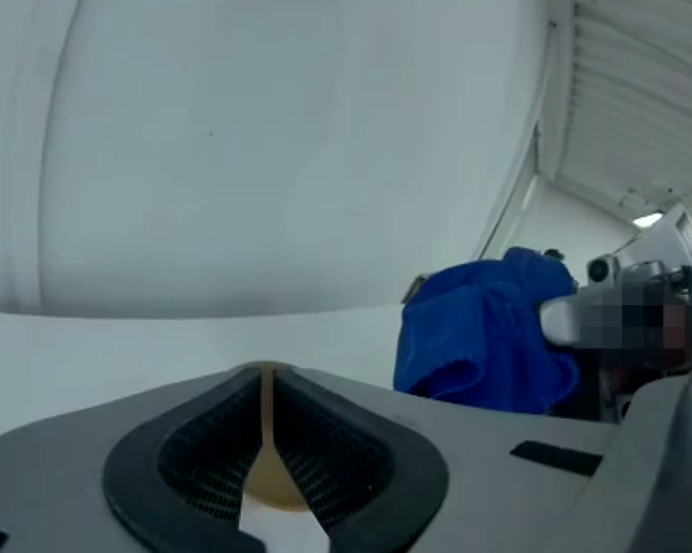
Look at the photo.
Find the depth of the point at (279, 173). Measure in metres. Return JSON.
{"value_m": 0.353}

Where along the depth axis is the point at (353, 97), counting from the camera in metres? Return JSON.
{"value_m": 0.378}

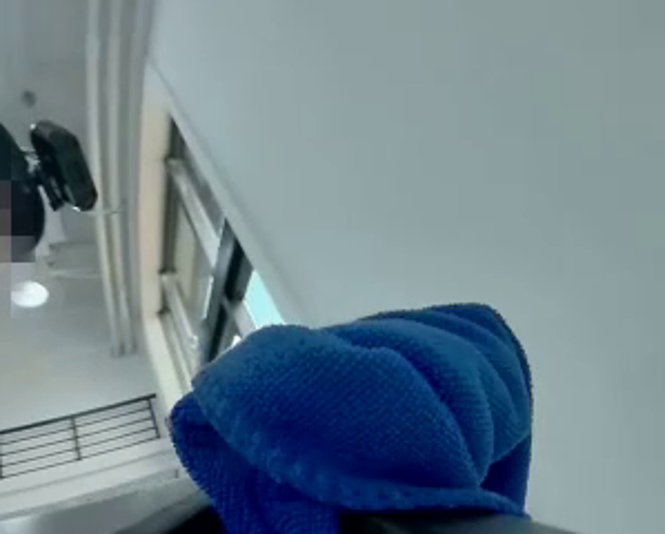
Find the depth of the point at (27, 38). Measure in metres. Return JSON.
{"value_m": 2.181}

Where along the depth axis is the point at (285, 185), counting from the camera in metres? Return JSON.
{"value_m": 0.979}

